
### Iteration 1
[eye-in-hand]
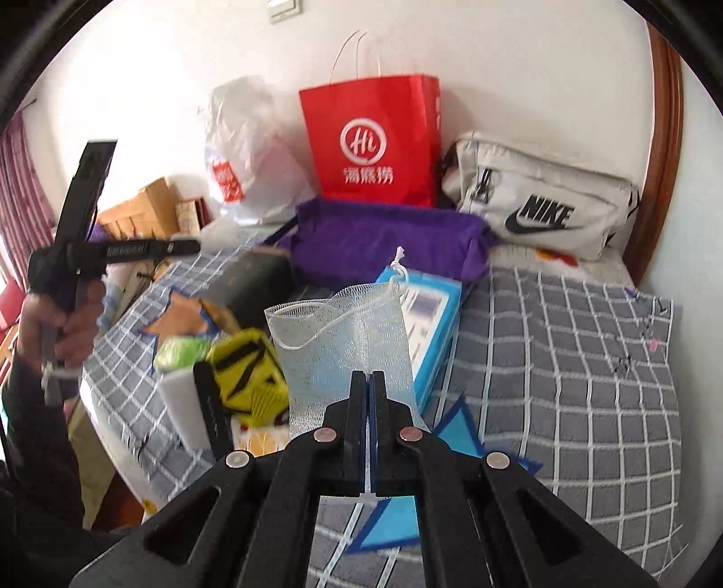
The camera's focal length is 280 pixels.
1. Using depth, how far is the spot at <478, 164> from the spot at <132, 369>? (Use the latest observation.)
About 0.64 m

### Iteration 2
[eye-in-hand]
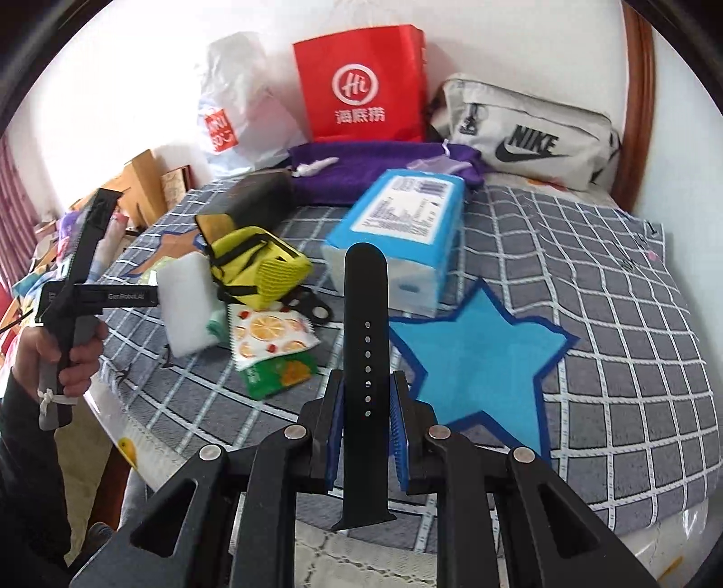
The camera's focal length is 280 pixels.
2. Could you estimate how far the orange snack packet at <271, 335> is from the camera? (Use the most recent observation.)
About 0.19 m
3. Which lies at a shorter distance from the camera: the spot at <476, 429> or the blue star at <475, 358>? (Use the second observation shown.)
The spot at <476, 429>
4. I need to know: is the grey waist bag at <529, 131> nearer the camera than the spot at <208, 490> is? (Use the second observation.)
No
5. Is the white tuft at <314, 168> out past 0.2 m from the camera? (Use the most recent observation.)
Yes
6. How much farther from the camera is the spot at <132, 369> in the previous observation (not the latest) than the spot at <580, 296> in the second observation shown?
0.10 m
